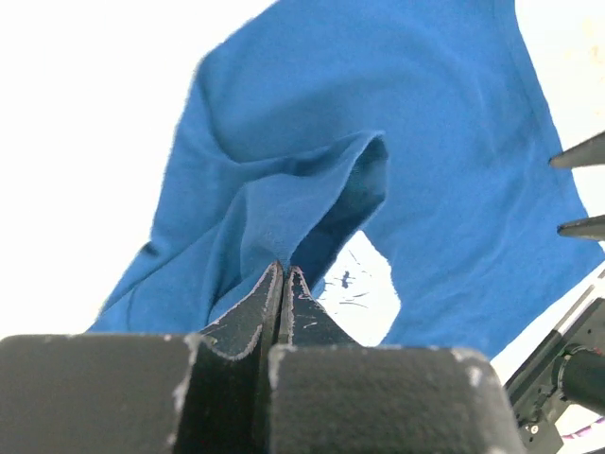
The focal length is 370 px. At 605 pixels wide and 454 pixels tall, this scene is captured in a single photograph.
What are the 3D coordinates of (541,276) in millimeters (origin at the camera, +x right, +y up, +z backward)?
(273, -54, -416)

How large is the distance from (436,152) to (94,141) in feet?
0.942

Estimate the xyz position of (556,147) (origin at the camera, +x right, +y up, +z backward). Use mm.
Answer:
(287, 93, -412)

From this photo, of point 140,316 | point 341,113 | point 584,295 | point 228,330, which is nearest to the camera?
point 228,330

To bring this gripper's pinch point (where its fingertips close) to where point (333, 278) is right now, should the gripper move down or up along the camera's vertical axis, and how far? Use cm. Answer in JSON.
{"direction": "down", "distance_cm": 2.4}

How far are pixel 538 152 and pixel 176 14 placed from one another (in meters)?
0.383

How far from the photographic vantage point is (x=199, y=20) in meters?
0.268

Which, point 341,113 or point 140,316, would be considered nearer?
point 140,316

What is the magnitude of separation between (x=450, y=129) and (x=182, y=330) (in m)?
0.296

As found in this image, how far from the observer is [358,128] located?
314 millimetres

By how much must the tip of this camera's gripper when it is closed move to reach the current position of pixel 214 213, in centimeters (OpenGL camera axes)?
(-5.8, 3.0, -12.4)

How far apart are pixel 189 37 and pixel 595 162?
0.312 m

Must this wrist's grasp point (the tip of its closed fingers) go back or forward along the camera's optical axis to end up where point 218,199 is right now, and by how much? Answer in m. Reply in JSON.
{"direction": "forward", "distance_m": 0.124}

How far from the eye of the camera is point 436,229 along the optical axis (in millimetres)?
357

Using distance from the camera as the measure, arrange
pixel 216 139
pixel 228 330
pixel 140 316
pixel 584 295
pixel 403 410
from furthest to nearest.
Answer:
1. pixel 584 295
2. pixel 216 139
3. pixel 140 316
4. pixel 228 330
5. pixel 403 410

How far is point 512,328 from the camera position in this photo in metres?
0.404

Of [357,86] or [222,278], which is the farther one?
[357,86]

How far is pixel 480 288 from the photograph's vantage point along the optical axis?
384 mm

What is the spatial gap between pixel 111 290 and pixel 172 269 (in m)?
0.046

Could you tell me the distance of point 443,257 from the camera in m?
0.363

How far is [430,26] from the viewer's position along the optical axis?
334 mm

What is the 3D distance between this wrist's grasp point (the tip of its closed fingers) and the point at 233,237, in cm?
11.8

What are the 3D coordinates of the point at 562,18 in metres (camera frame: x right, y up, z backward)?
(0.288, 0.232, -0.404)

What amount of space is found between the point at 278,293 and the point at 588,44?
0.513 metres

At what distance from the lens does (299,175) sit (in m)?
0.285

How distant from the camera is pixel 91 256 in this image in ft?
0.833
